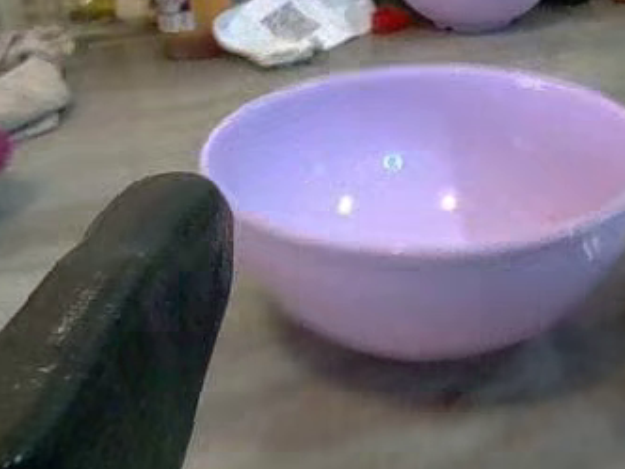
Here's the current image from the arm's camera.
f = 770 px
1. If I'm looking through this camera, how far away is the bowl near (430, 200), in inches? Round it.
The camera is 11 inches from the bowl near (430, 200).
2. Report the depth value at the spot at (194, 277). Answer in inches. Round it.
Roughly 4 inches.
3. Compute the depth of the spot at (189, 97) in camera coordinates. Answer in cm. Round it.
Somewhere near 49 centimeters.
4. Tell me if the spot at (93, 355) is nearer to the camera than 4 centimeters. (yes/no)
no
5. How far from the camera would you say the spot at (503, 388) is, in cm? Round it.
23 centimeters.
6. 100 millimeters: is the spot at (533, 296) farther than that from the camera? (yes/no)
yes
